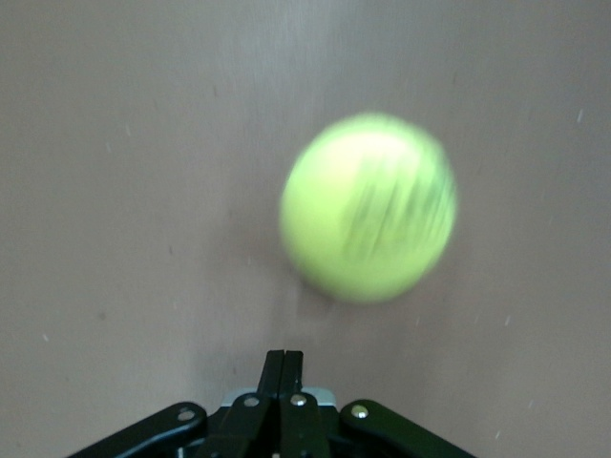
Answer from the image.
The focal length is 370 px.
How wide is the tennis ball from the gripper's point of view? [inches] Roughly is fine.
3 inches
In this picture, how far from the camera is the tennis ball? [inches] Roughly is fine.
7 inches
